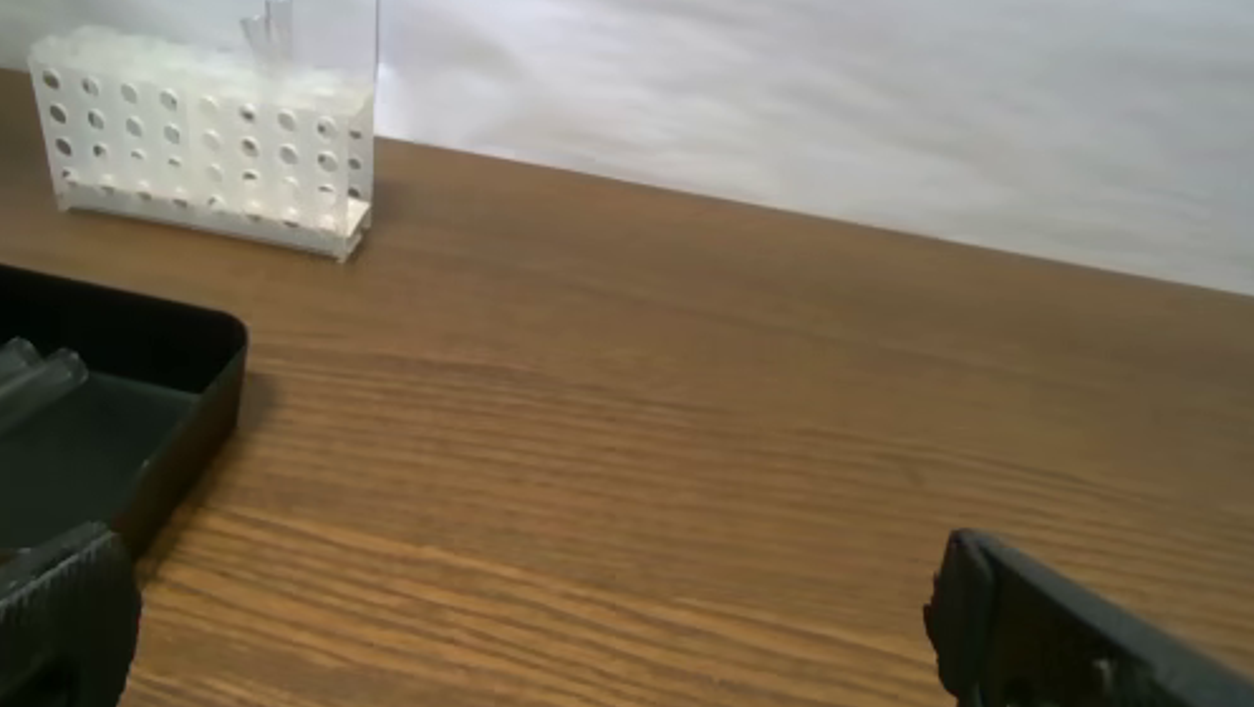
The white perforated plastic rack: how wide? [centimetres] Leave out the unit.
=> 10.1
How long is the white perforated plastic rack at its longest point? [centimetres] Leave out the unit.
=> 19.4
